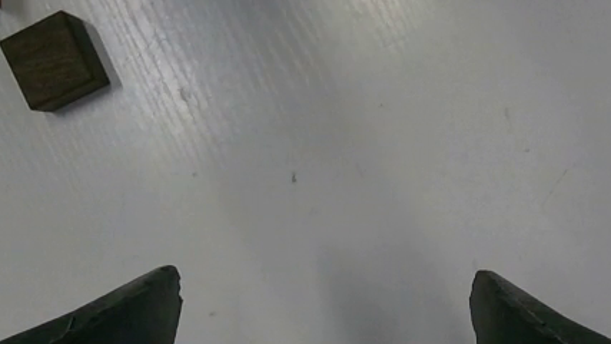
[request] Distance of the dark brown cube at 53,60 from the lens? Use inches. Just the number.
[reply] 8.6
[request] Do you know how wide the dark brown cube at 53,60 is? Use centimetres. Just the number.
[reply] 3.2
